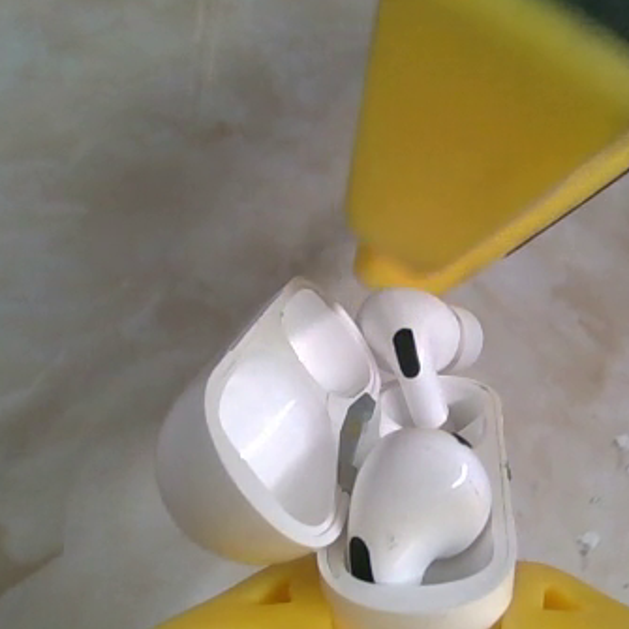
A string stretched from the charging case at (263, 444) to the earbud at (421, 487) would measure 1.7 cm.
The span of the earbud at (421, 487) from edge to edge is 1.5 cm.
